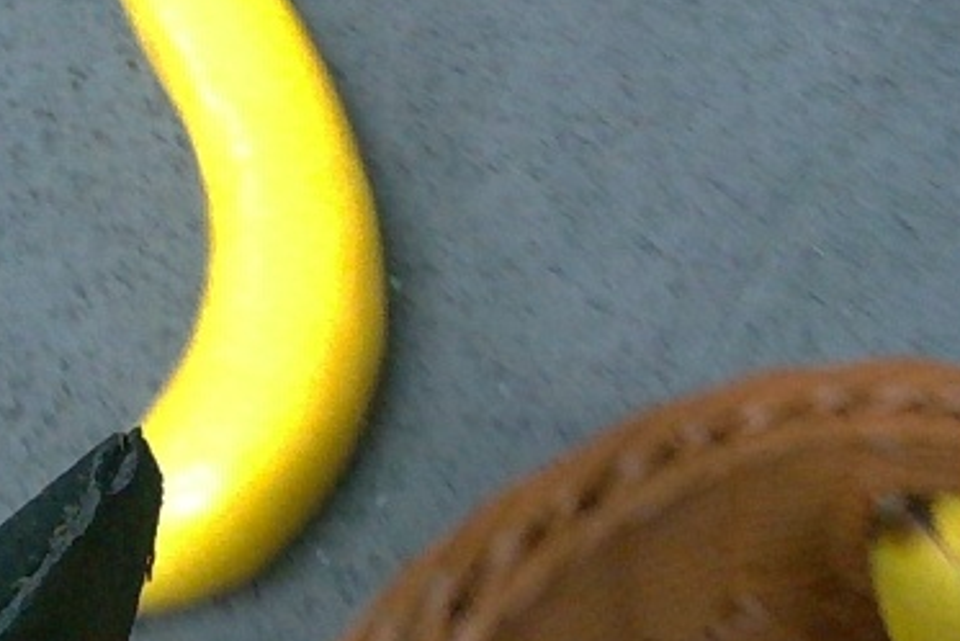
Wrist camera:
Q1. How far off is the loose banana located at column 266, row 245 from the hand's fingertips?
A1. roughly 124 millimeters

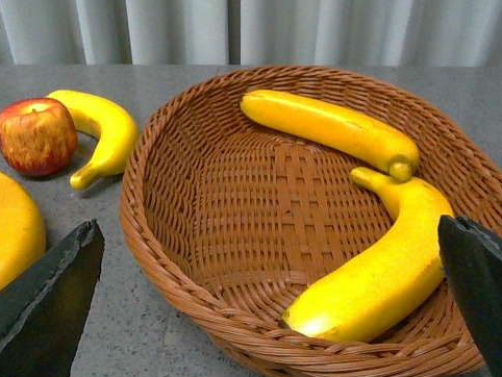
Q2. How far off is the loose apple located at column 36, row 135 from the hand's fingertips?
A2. roughly 318 millimeters

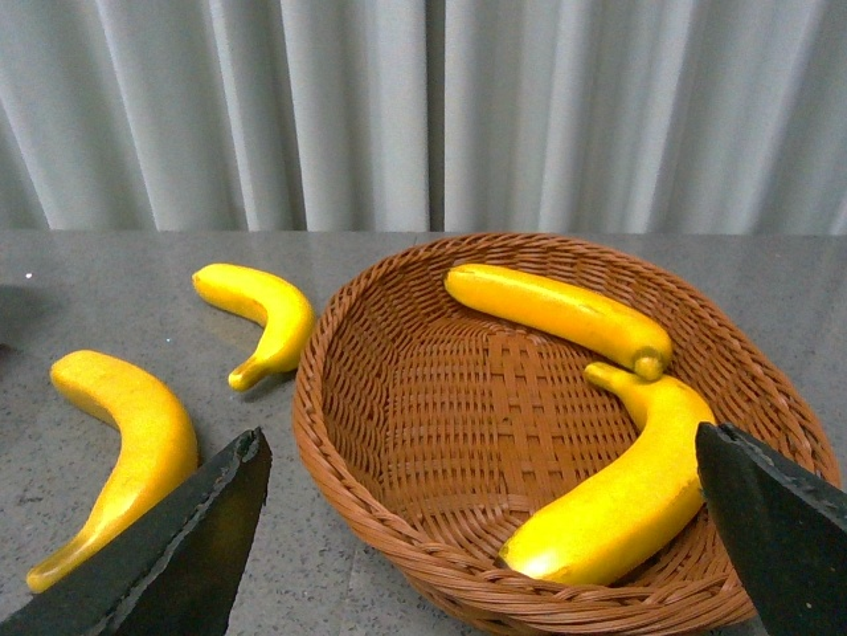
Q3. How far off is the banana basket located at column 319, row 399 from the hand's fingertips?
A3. roughly 174 millimeters

